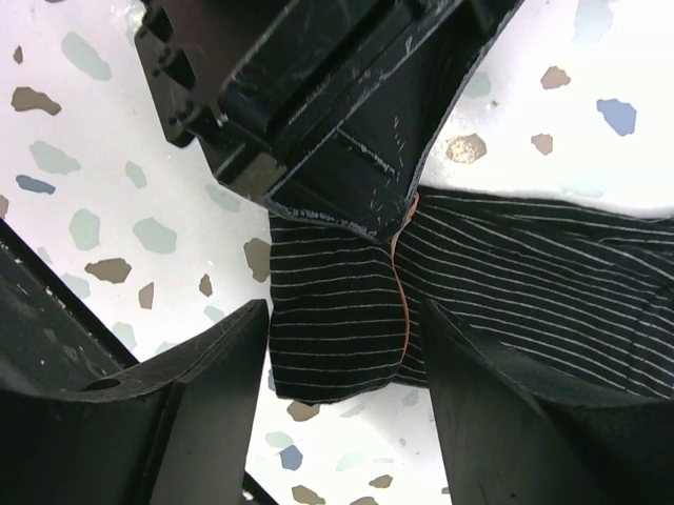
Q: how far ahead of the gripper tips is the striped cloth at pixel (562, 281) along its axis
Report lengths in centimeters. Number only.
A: 2.4
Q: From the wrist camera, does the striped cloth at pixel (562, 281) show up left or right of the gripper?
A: right
